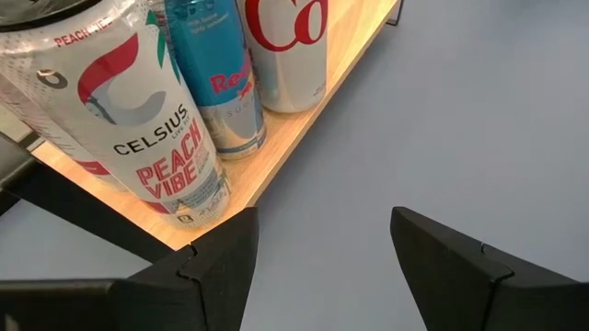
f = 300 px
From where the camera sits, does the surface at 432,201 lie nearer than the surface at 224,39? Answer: No
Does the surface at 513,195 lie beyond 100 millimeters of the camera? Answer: Yes
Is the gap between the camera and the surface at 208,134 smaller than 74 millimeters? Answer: No
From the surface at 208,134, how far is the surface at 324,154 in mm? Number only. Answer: 143
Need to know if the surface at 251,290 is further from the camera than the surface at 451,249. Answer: Yes
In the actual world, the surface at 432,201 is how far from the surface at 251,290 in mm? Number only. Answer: 169
